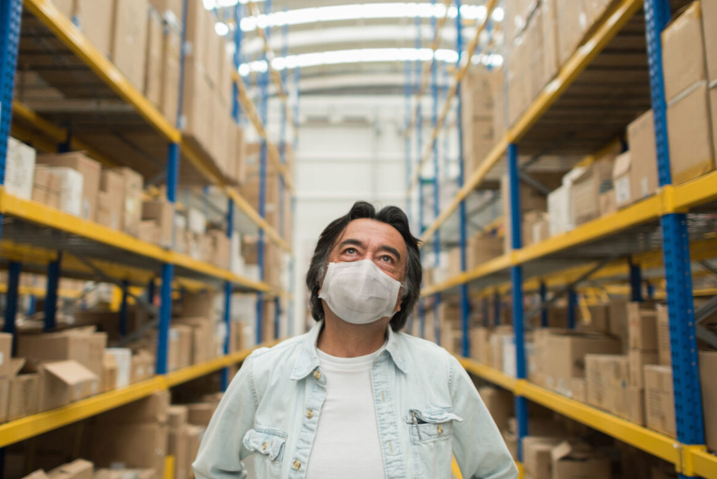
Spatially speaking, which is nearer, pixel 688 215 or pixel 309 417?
pixel 309 417

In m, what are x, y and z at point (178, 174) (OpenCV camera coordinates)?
(-1.75, -0.64, 5.23)

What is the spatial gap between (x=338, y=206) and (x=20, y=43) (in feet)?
39.0

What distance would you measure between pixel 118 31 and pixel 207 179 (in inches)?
99.7

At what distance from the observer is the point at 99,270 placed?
3780mm

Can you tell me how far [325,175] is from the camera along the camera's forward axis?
14667 mm

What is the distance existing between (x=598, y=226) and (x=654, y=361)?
70cm

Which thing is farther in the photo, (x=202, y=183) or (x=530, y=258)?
(x=202, y=183)

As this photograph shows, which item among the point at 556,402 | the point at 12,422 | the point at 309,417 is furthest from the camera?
the point at 556,402

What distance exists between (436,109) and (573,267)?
4109 millimetres

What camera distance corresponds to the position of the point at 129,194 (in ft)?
11.7

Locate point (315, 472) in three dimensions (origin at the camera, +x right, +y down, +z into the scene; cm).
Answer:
(-11, 61, 145)

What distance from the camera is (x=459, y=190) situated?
6079mm

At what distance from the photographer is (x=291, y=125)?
13786 mm

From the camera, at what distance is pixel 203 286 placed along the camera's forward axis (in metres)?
9.23

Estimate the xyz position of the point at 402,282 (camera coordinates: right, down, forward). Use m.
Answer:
(0.14, 0.14, 1.79)

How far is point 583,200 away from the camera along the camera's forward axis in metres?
3.26

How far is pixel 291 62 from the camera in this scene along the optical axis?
42.1 ft

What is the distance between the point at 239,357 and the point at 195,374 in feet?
5.71

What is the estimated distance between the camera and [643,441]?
2424 millimetres

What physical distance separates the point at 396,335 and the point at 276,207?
7.80m

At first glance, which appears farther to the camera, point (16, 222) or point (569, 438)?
point (569, 438)

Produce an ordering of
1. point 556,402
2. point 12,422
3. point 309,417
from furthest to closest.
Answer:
point 556,402
point 12,422
point 309,417
